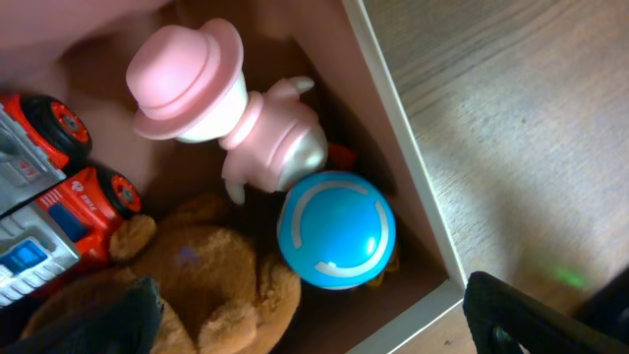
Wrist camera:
Turned a quarter turn clockwise, would the blue ball seen at [337, 221] sit above the brown plush seen at [228, 290] in the picture?
no
Which of the brown plush seen at [228, 290] or the blue ball seen at [337, 221] would come nearer the other if slid rightward in the camera's view?
the brown plush
Scanning this photo from bottom to top, which of the brown plush seen at [228, 290] or the blue ball seen at [337, 221] do you reach last?
the blue ball
